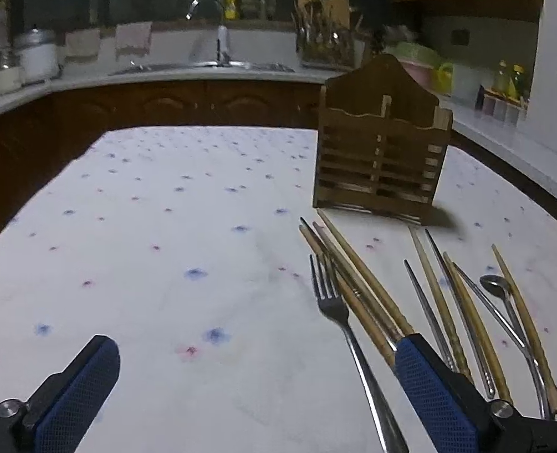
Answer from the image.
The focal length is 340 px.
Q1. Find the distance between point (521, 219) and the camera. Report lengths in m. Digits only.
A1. 0.419

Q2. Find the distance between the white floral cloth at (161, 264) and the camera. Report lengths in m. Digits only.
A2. 0.277

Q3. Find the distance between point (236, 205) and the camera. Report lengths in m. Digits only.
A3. 0.380

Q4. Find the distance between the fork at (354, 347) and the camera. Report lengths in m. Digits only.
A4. 0.219

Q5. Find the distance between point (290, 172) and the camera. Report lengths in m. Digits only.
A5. 0.481

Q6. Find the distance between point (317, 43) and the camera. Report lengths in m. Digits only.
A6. 1.531

